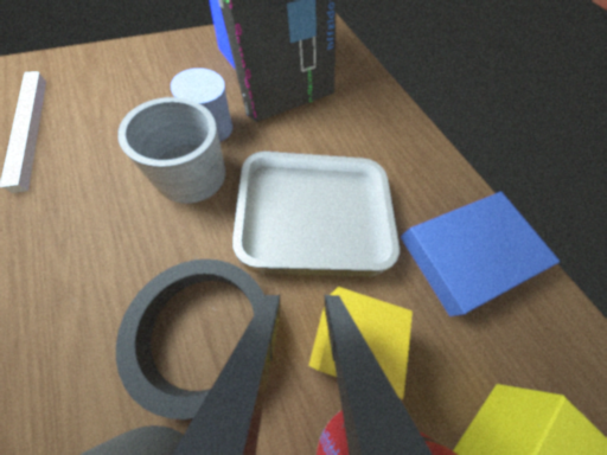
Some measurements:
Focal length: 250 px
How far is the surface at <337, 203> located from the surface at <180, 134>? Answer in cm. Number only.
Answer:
16
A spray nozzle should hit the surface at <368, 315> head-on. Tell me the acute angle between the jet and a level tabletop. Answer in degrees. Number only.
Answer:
90
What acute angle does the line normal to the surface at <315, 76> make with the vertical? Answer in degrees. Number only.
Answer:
72
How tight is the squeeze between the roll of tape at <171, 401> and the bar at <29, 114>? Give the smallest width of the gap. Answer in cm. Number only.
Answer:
15
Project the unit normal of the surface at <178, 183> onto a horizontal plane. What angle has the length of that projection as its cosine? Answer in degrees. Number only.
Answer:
2
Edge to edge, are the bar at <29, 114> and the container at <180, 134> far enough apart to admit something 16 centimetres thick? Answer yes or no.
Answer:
No.
